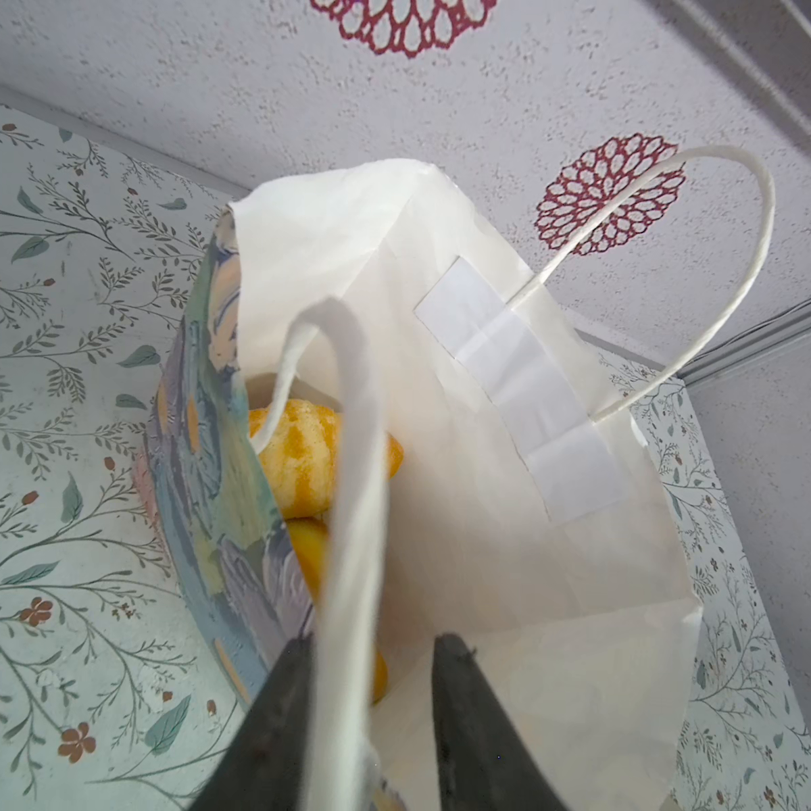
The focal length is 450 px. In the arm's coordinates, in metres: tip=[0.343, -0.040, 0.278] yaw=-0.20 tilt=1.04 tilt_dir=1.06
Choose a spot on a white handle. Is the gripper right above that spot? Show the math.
White handle: at (618, 407)
Going straight down, the gripper lands at: (183, 666)
Error right in the picture ~ 0.126 m
Error up in the picture ~ 0.091 m
Picture right, in the arm's axes = (cos(yaw), sin(yaw)) = (cos(-0.20), sin(-0.20)) = (0.980, -0.199)
Picture up, in the arm's axes = (-sin(yaw), cos(yaw)) = (0.199, 0.980)
Move = error right * picture right + error up * picture up = 0.126 * (0.980, -0.199) + 0.091 * (0.199, 0.980) = (0.142, 0.064) m
New position = tip + move = (0.343, -0.040) + (0.142, 0.064) = (0.485, 0.024) m
Distance to move = sqrt(0.142**2 + 0.064**2) = 0.156 m
Lined up (within 0.02 m)? 0.156 >= 0.02, so no
